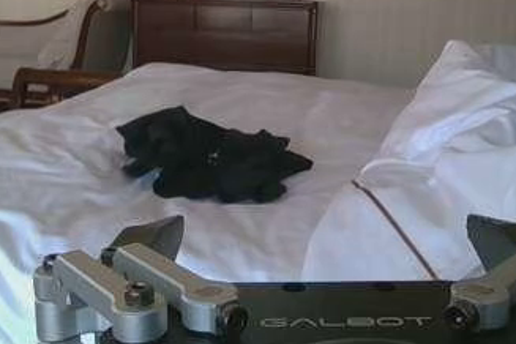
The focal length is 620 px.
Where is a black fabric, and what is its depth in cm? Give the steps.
Position in the image: (204, 160)
Edges: (125, 147), (312, 165)
Size in the image = √((312 − 125)² + (165 − 147)²) = 188 px
Real size ≈ 31.7 cm
Distance from the camera = focal length × real size / size in the image = 620 × 31.7 / 188 = 104.5 cm
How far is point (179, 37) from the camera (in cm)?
378.9
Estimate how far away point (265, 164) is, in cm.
103.5
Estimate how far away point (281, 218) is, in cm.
84.8
